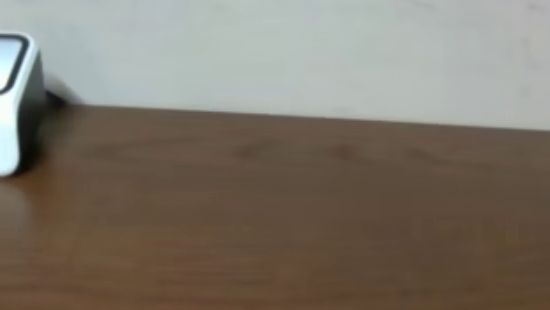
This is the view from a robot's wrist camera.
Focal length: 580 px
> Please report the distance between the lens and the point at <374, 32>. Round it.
About 59 cm.
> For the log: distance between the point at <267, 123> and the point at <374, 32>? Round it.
About 14 cm.
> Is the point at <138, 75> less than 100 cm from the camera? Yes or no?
Yes.
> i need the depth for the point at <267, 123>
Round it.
About 60 cm.
